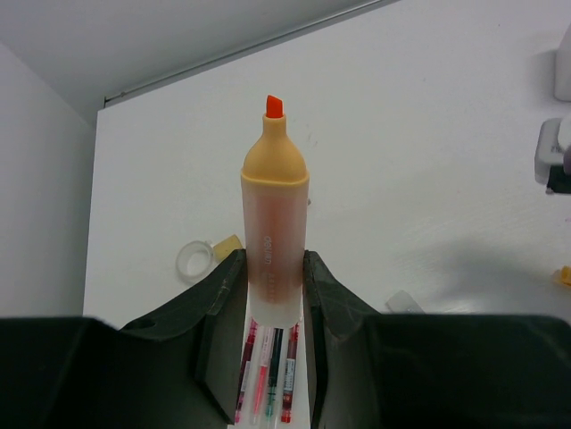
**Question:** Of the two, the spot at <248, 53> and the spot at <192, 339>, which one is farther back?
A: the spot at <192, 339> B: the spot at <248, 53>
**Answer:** B

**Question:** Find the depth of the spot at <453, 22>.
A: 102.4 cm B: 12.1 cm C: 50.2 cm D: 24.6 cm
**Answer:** C

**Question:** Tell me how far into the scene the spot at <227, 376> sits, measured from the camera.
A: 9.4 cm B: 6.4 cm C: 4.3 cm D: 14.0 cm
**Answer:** A

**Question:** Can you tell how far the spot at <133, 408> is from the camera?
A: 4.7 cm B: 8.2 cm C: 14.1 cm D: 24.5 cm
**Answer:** A

